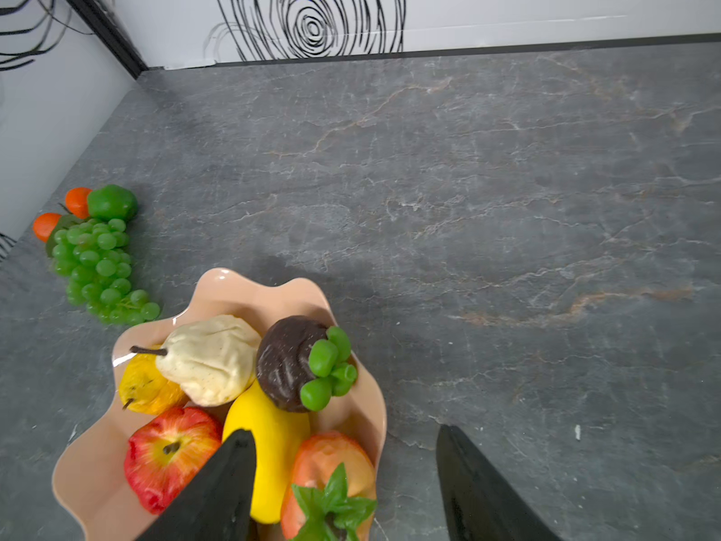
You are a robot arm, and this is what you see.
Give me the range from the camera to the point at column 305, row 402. Maybe 18.2 centimetres.
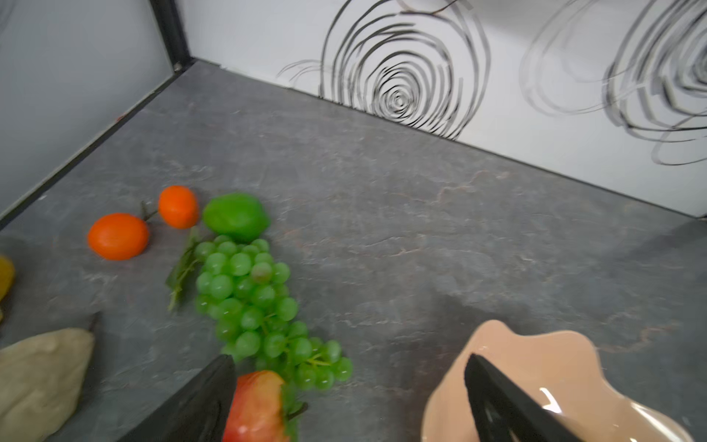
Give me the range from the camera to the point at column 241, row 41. Maybe 46.8 centimetres.
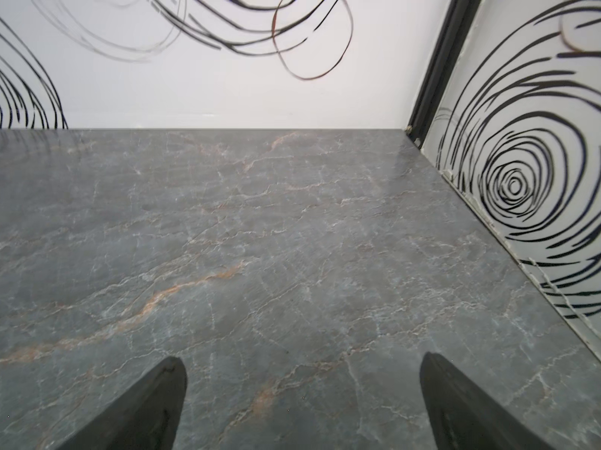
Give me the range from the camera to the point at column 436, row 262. Maybe 24.8 centimetres.
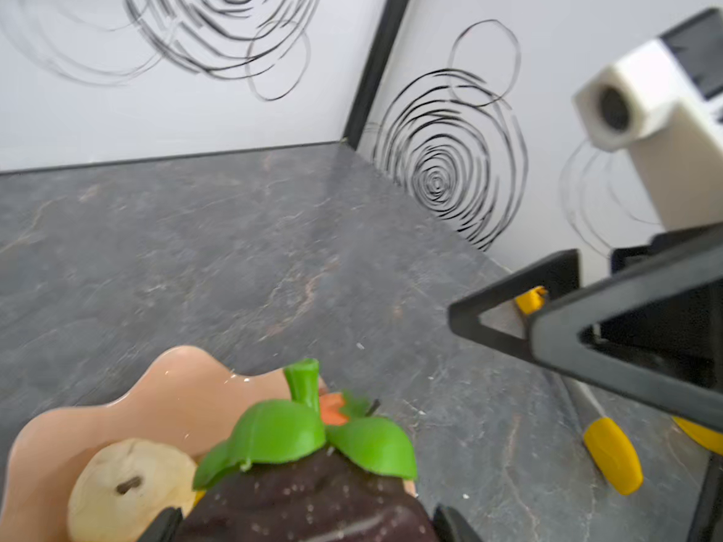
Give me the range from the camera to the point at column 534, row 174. Maybe 69.3 centimetres.
